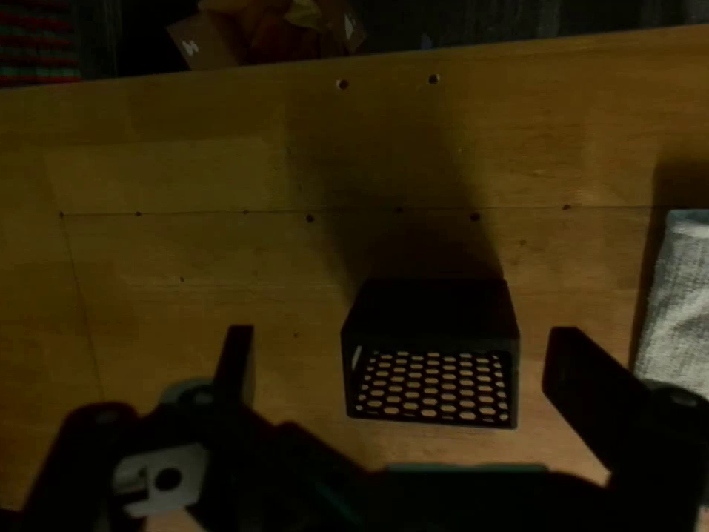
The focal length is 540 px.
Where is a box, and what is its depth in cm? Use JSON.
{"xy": [242, 32], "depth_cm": 138.8}
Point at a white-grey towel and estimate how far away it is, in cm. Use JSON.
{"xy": [707, 328], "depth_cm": 46.1}
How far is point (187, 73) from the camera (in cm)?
54.4
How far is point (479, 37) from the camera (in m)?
1.28
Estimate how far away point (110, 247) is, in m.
0.63
